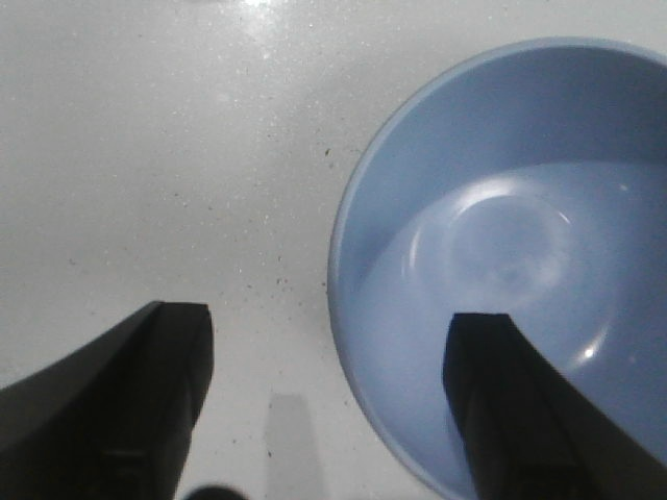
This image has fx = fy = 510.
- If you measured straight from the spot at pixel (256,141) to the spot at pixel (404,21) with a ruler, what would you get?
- 72 mm
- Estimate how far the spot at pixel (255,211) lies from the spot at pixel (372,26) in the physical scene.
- 83 mm
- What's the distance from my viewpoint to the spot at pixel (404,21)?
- 195 mm
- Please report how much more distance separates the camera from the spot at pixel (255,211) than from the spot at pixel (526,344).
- 97 mm
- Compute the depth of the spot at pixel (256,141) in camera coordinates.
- 196 mm
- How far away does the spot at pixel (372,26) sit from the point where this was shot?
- 195 mm
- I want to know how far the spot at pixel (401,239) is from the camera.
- 190 mm
